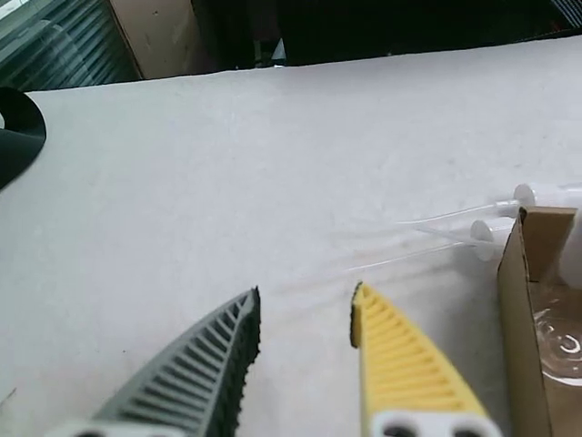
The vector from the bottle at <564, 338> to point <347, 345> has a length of ten centimetres.
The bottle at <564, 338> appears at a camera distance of twenty centimetres.
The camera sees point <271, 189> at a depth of thirty centimetres.
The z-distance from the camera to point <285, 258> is twenty-five centimetres.
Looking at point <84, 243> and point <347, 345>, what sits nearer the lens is point <347, 345>.
